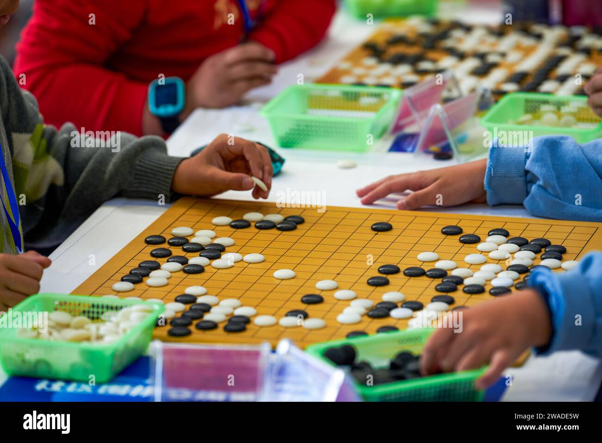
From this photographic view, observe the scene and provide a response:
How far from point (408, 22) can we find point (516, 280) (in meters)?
1.68

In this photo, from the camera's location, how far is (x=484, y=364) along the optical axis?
2.79ft

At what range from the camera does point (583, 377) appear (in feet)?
3.06

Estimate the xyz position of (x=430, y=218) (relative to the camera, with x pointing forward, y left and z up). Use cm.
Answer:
(135, -21, 0)

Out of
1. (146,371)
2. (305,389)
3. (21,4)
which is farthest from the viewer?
(21,4)

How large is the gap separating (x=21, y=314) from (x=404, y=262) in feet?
1.76

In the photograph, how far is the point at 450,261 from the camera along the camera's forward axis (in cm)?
118

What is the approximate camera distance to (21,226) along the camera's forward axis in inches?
58.1

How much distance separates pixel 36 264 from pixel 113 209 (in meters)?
0.42

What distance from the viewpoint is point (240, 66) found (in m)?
2.04

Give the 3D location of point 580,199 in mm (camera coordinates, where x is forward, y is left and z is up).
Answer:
(1349, -460, 36)

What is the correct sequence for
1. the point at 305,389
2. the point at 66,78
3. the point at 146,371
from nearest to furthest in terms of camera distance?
the point at 305,389
the point at 146,371
the point at 66,78

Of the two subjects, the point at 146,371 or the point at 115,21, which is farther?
the point at 115,21

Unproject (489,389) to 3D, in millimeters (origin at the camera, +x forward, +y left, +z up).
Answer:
(907, -209, -187)

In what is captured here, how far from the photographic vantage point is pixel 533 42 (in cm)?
239

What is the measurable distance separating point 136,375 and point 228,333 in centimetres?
12

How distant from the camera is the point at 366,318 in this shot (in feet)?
3.41

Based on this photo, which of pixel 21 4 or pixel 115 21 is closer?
pixel 115 21

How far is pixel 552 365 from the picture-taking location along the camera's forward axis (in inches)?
37.4

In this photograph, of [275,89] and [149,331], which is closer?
[149,331]

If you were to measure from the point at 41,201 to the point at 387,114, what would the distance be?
0.76 m

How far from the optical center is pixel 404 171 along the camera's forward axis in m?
1.61

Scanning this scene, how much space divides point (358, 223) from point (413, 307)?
32cm
